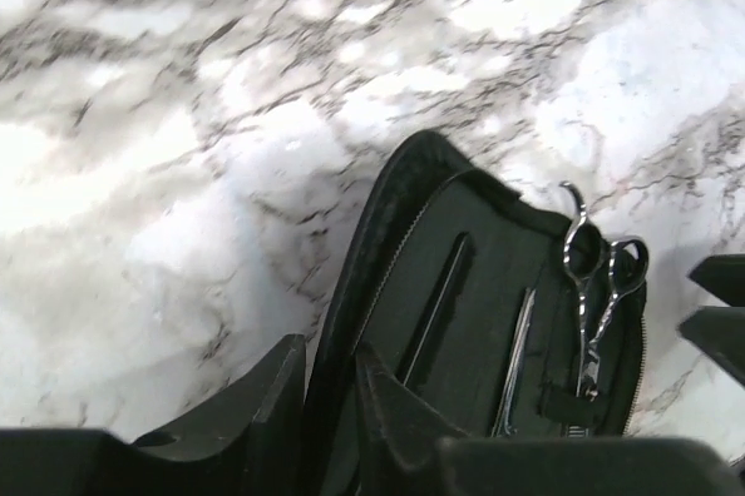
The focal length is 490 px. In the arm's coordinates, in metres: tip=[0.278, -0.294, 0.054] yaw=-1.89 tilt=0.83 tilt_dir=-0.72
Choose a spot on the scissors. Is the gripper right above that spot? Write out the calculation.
Scissors: at (623, 281)
Going straight down, the gripper lands at: (325, 354)
Error right in the picture ≈ 0.162 m
Error up in the picture ≈ 0.013 m
Picture right, in the arm's axes = (cos(yaw), sin(yaw)) = (cos(-1.89), sin(-1.89)) = (-0.314, -0.949)
Picture up, in the arm's axes = (-sin(yaw), cos(yaw)) = (0.949, -0.314)
Move = error right · picture right + error up · picture up = 0.162 · (-0.314, -0.949) + 0.013 · (0.949, -0.314) = (-0.039, -0.158) m
New position = tip + move = (0.278, -0.294) + (-0.039, -0.158) = (0.239, -0.452) m
Distance to move = √((-0.039)² + (-0.158)²) = 0.163 m
Lined up (within 0.02 m)? 0.163 ≥ 0.02, so no
